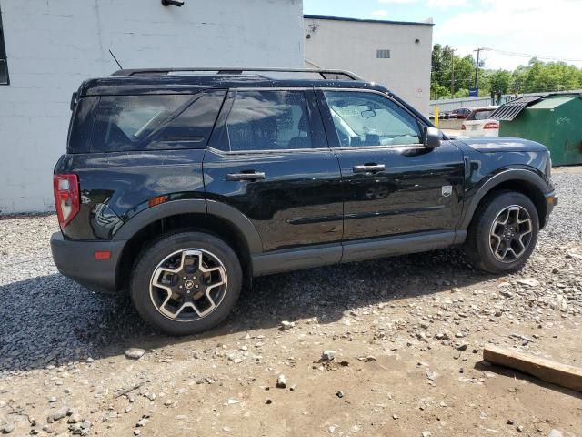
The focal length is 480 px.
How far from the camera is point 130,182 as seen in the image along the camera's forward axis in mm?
3357

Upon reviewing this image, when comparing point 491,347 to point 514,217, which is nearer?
point 491,347

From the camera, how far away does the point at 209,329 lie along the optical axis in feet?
12.1

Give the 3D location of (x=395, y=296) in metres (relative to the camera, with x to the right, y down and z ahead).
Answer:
(0.93, 0.69, 4.28)

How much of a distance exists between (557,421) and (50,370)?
3.10 m

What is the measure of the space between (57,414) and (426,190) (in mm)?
3172

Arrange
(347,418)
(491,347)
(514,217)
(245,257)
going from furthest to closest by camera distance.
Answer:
(514,217) > (245,257) > (491,347) > (347,418)

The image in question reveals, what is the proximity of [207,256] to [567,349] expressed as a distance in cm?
262

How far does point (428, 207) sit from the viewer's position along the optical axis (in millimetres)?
4191

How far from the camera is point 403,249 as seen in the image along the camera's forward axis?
4176 millimetres

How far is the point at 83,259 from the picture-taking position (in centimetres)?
338

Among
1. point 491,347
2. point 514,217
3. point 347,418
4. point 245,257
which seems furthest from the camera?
point 514,217

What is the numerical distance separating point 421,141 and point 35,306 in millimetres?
3634

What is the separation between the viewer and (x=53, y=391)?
297cm

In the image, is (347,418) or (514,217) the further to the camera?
(514,217)

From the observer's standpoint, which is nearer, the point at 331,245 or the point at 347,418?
the point at 347,418

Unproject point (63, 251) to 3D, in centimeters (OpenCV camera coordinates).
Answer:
(-163, 24, 344)

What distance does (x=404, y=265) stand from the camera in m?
4.96

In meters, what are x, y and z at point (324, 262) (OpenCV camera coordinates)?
(0.27, 0.36, 3.94)

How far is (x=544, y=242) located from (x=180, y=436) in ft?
15.3

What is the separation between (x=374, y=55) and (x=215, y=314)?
24.4 meters

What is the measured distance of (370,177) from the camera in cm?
393

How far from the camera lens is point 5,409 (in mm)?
2811
